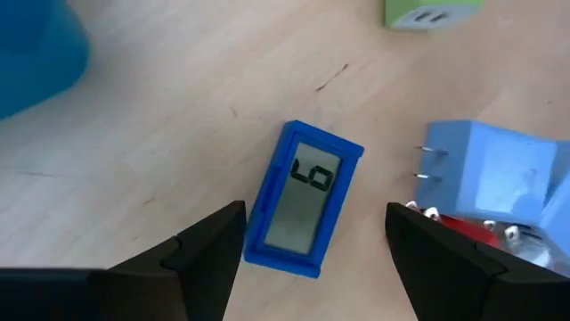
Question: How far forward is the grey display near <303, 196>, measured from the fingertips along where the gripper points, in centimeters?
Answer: 2.0 cm

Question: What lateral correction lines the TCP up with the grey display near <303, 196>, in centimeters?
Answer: Left by 0.3 cm

